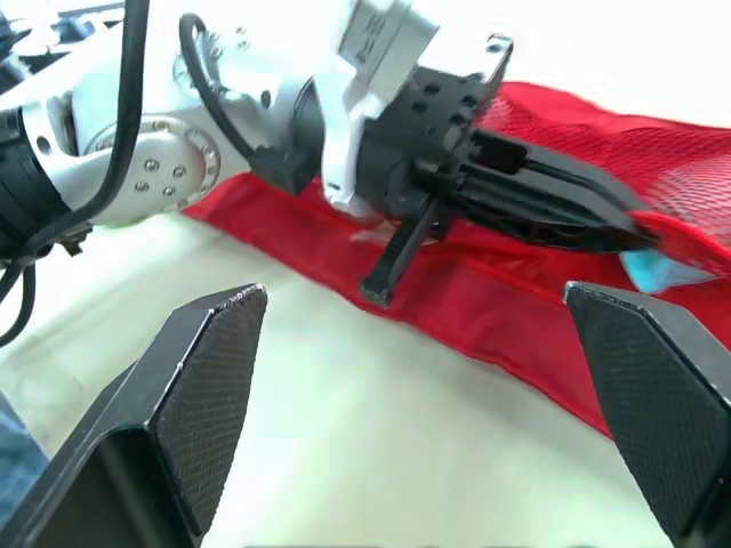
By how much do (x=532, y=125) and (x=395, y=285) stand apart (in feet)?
0.425

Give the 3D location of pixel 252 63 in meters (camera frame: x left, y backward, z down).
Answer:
(0.046, -0.178, -0.084)

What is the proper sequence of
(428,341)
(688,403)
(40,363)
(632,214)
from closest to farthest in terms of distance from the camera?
1. (688,403)
2. (632,214)
3. (428,341)
4. (40,363)

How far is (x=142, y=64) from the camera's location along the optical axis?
0.140 metres

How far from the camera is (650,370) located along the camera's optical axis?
71 millimetres

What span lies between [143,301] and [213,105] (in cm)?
14.0

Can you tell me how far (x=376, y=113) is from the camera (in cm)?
15.5

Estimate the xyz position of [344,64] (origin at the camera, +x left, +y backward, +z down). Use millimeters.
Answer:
(7, -137, -65)

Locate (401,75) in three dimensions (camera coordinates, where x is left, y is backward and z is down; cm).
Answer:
(-1.0, -13.3, -5.9)

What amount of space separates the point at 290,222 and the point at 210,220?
0.064m

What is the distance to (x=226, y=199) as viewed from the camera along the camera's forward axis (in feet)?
0.941

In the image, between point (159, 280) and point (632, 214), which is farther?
point (159, 280)

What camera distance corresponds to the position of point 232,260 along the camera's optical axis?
26.2 cm

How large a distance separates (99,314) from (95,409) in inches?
9.50

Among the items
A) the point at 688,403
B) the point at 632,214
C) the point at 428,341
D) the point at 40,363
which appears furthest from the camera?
the point at 40,363

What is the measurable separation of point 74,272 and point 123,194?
0.488ft

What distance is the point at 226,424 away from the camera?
7.7cm

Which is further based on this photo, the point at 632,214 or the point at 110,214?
the point at 110,214

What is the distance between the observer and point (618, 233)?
149 millimetres

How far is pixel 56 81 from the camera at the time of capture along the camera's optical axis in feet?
0.593

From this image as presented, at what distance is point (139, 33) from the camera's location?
13.5 cm

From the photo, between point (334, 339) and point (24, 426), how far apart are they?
173mm

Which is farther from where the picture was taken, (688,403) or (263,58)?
(263,58)
